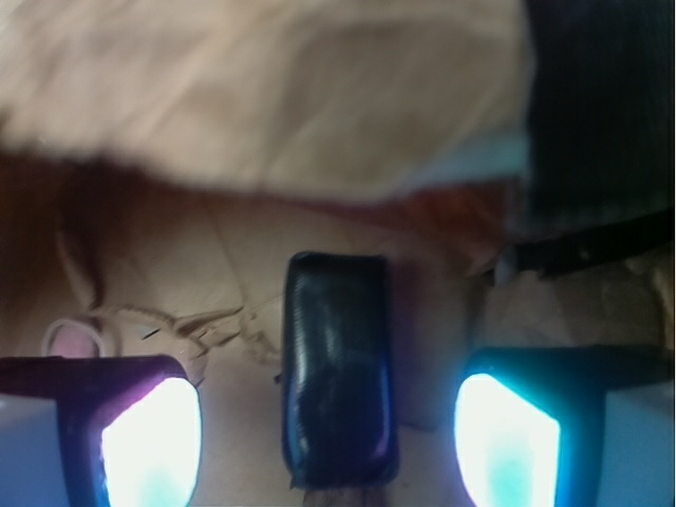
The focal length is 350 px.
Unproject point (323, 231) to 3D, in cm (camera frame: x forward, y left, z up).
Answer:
(11.8, -0.1, 0.9)

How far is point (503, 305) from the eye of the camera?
97mm

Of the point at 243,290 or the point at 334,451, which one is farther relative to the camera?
the point at 243,290

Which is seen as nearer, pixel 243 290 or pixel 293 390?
pixel 293 390

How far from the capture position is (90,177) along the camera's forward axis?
0.407 feet

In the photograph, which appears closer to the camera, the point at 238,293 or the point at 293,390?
the point at 293,390

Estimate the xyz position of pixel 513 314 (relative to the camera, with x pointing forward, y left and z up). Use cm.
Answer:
(9.6, -5.4, -1.6)

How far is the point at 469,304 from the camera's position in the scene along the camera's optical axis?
4.28 inches

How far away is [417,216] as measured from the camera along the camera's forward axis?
0.358 feet

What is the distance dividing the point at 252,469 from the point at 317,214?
0.272 ft

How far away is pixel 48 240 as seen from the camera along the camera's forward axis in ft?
0.396

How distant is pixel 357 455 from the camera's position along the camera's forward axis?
0.211 ft

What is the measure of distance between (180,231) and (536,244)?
111 millimetres

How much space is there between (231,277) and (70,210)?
6.7 centimetres

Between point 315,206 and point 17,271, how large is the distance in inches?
4.35

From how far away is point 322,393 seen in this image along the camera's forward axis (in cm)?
6.8

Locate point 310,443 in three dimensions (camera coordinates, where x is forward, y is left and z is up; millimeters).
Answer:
(65, 2, -35)

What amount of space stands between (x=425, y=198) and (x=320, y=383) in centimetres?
6.5

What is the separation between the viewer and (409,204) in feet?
0.358

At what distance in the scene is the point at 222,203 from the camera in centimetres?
12.3

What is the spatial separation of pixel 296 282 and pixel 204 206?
6.4 cm
